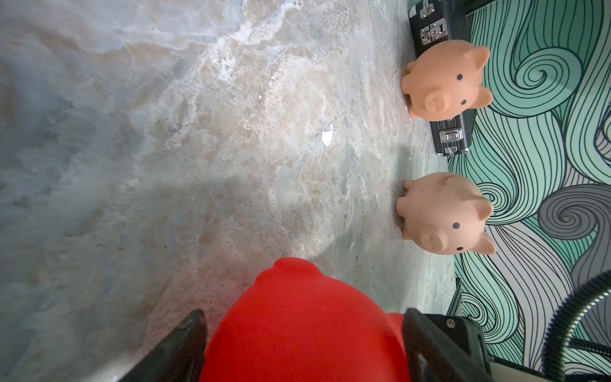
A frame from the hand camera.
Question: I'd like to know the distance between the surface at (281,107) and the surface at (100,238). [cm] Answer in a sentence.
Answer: The 3D distance between the surface at (281,107) and the surface at (100,238) comes to 13.4 cm.

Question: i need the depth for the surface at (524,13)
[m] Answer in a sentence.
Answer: The distance between the lens and the surface at (524,13) is 0.521 m.

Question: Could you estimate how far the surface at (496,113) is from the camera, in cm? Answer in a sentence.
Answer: The distance from the camera to the surface at (496,113) is 58.3 cm.

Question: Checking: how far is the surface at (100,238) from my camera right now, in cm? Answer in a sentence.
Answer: From the viewpoint of this photo, the surface at (100,238) is 9.4 cm away.

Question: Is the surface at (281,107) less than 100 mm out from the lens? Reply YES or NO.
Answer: NO

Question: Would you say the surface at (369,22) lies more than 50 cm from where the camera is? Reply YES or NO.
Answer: NO

